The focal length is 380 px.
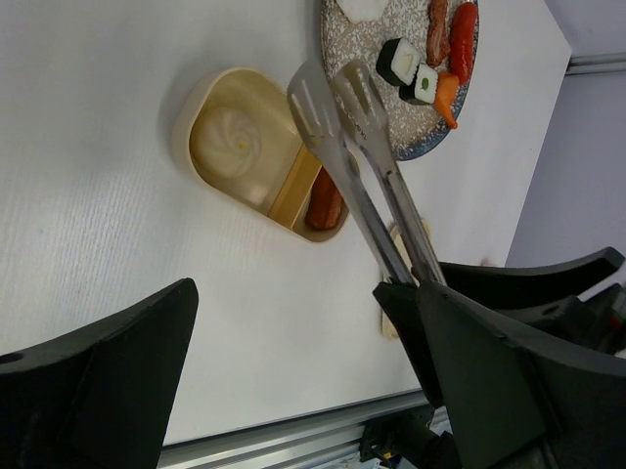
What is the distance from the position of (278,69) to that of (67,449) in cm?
34.3

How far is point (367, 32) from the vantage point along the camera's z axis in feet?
1.314

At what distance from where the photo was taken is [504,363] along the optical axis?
3.36 inches

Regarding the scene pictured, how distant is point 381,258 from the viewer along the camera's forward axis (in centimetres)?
24.4

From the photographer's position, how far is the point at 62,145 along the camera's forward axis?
26.1cm

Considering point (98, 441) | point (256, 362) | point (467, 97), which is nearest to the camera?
point (98, 441)

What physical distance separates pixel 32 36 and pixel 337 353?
0.442 m

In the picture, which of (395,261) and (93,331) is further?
(395,261)

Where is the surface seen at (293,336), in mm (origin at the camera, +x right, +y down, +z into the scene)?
(-24, 116, 448)

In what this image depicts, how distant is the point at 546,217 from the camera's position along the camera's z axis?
81.3 centimetres

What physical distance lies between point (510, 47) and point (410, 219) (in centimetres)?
53.8

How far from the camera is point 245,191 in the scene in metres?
0.356

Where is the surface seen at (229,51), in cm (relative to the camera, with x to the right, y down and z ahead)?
(-7.2, -15.8, 32.0)

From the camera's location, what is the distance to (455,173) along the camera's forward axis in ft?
1.923

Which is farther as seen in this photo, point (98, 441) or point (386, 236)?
point (386, 236)

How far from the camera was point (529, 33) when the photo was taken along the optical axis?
63.2cm

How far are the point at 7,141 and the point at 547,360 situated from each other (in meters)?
0.308
